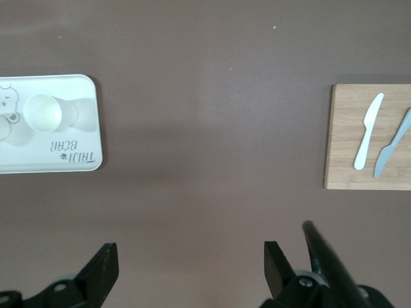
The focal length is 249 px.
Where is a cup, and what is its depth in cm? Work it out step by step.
Location: (45, 113)
Edge pixels: (50, 95), (50, 131)
Apparent span = 131 - 95 = 36 px
Physical span ≈ 7.6 cm
Depth = focal length × physical span / apparent span = 249 × 7.6 / 36 = 52.6 cm
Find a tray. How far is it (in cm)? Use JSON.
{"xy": [84, 137], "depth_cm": 57.7}
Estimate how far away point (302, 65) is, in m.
0.542
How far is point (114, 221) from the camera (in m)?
0.611
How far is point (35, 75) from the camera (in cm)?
55.8
